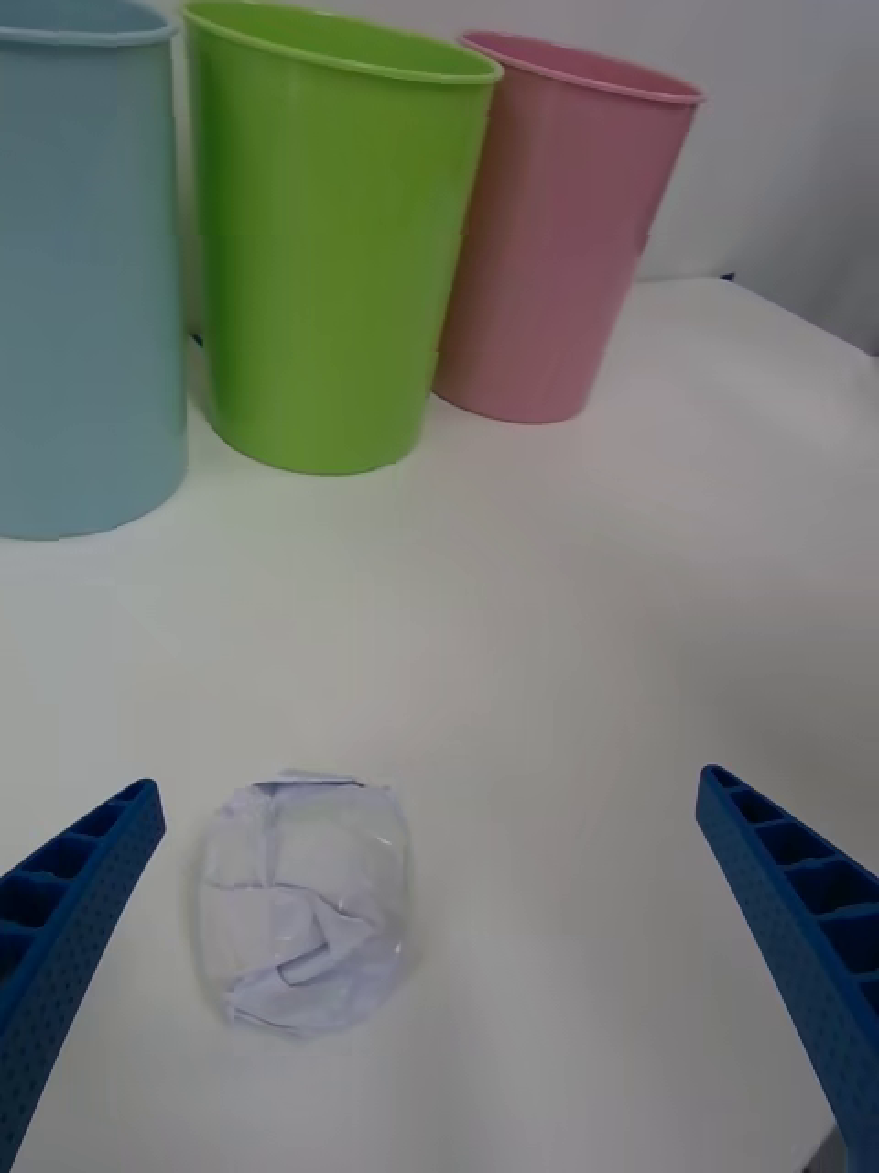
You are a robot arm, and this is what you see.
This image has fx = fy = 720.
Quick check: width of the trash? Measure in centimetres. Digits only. 6.6
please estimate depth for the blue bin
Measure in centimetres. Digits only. 34.5
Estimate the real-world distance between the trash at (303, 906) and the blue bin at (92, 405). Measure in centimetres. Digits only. 26.0
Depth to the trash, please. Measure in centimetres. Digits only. 20.7
